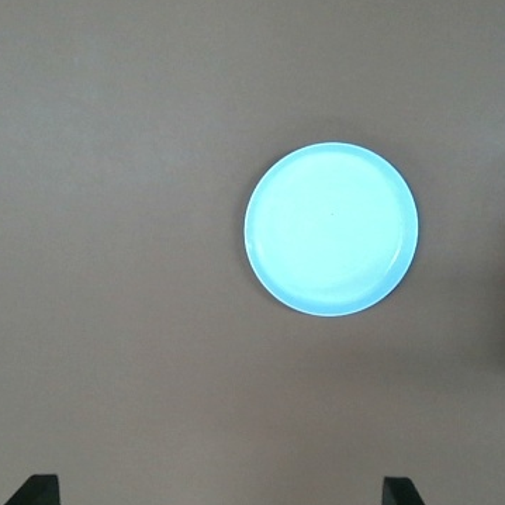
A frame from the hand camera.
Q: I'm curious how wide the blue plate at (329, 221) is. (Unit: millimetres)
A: 184
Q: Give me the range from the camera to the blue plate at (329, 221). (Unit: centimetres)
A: 59.3
